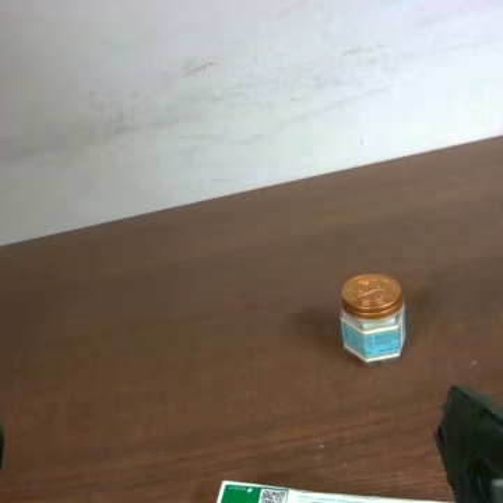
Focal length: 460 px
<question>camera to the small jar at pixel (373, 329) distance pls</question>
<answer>About 11.8in</answer>
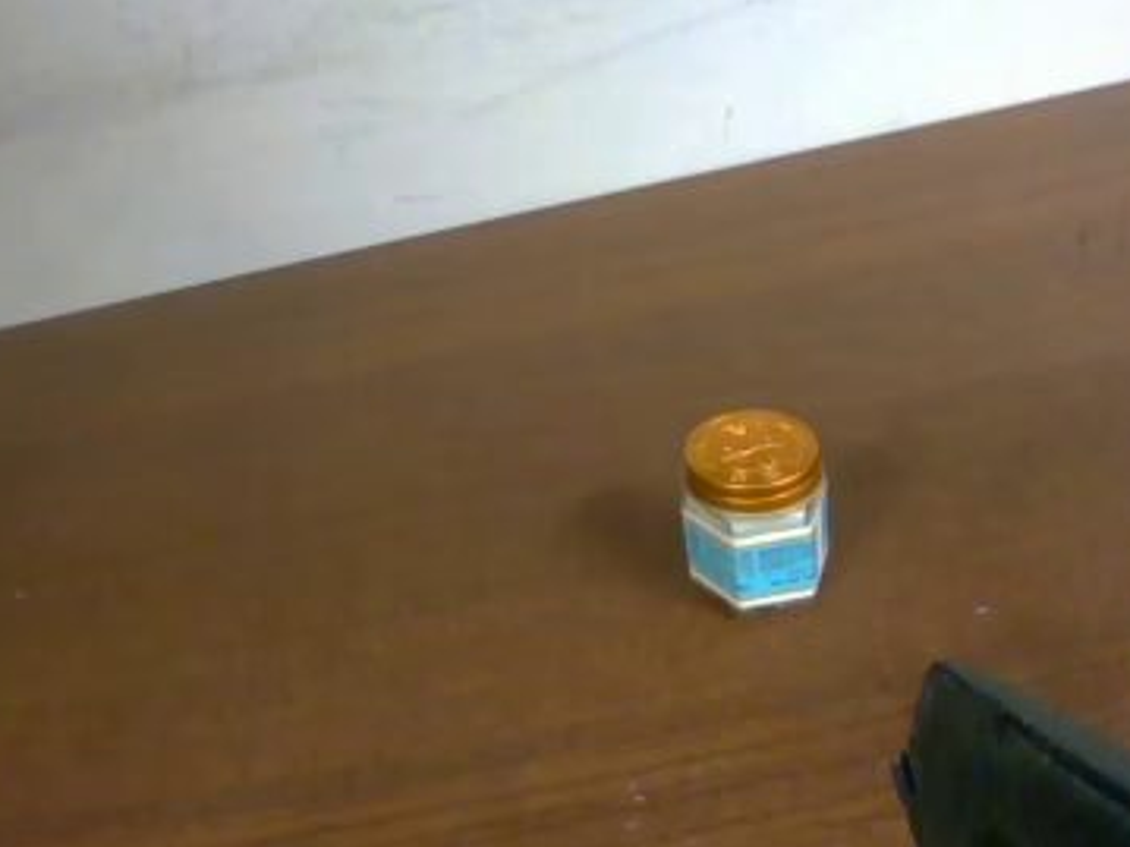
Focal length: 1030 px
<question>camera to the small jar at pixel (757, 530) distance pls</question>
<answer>About 11.8in</answer>
